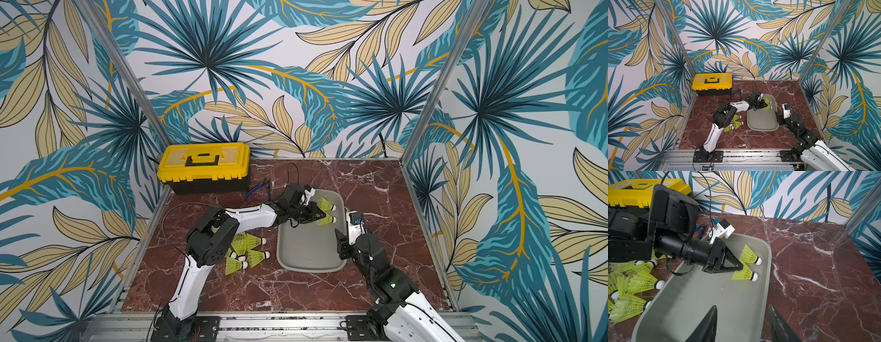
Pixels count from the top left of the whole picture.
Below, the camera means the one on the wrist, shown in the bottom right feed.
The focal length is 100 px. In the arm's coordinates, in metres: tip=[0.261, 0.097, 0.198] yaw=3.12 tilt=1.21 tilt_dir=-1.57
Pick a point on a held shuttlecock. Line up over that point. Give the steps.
Held shuttlecock: pixel (744, 275)
Where the gripper would land: (745, 333)
Gap right in the picture ≈ 0.000 m
Gap up in the picture ≈ 0.126 m
Picture right, in the arm's axes = (cos(yaw), sin(yaw)) = (cos(3.12), sin(3.12)) = (-1.000, 0.022)
Picture up, in the arm's axes = (-sin(yaw), cos(yaw)) = (-0.022, -1.000)
Move = gap right * picture right + gap up * picture up = 0.000 * (-1.000, 0.022) + 0.126 * (-0.022, -1.000) = (-0.003, -0.126) m
Target = tip + move = (0.261, 0.097) + (-0.003, -0.126) = (0.258, -0.029) m
Length of the move = sqrt((-0.003)^2 + (-0.126)^2) = 0.126 m
Lined up before the move (within 0.02 m)? 0.126 >= 0.02, so no
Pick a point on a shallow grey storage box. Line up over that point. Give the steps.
Shallow grey storage box: pixel (769, 265)
Where the gripper would land: (745, 333)
Gap right in the picture ≈ 0.069 m
Gap up in the picture ≈ 0.137 m
Picture right, in the arm's axes = (cos(yaw), sin(yaw)) = (cos(3.12), sin(3.12)) = (-1.000, 0.022)
Picture up, in the arm's axes = (-sin(yaw), cos(yaw)) = (-0.022, -1.000)
Move = gap right * picture right + gap up * picture up = 0.069 * (-1.000, 0.022) + 0.137 * (-0.022, -1.000) = (-0.072, -0.135) m
Target = tip + move = (0.261, 0.097) + (-0.072, -0.135) = (0.189, -0.038) m
Length of the move = sqrt((-0.072)^2 + (-0.135)^2) = 0.153 m
Lined up before the move (within 0.02 m)? 0.153 >= 0.02, so no
